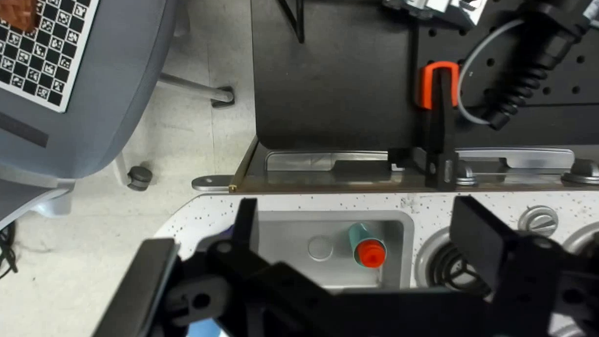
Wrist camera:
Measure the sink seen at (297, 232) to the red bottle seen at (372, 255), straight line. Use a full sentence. Measured in 3D, the distance from the sink seen at (297, 232) to the red bottle seen at (372, 255) is 14.0 centimeters.
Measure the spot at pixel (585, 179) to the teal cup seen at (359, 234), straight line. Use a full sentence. Measured in 3D, the distance from the spot at pixel (585, 179) to the teal cup seen at (359, 234) is 32.9 centimeters.
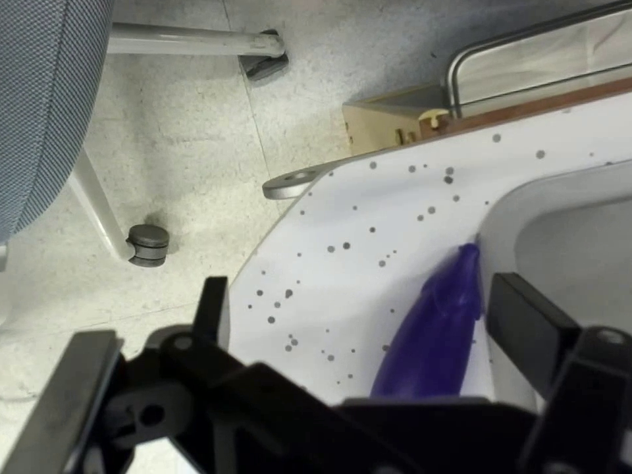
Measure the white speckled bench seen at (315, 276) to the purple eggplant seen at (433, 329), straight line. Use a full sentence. Measured in 3D, the distance from the white speckled bench seen at (315, 276) to the purple eggplant seen at (433, 329) is 5.5 centimeters.
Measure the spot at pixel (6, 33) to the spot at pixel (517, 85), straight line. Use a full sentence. Measured in 3D, the distance from the spot at pixel (6, 33) to the spot at pixel (517, 85) is 32.0 centimeters.
